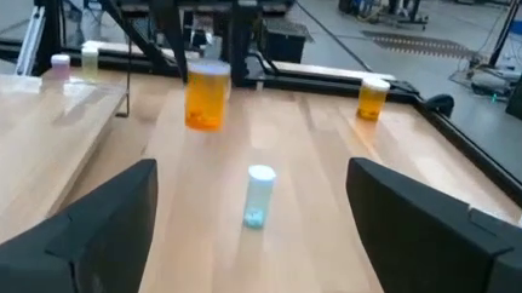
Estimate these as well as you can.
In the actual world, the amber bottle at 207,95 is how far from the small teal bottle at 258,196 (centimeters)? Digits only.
11.3
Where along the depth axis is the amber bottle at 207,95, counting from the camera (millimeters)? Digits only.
393
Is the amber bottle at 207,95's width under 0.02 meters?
No
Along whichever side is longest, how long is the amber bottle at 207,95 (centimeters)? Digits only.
7.1
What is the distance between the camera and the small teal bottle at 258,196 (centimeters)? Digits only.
38.7
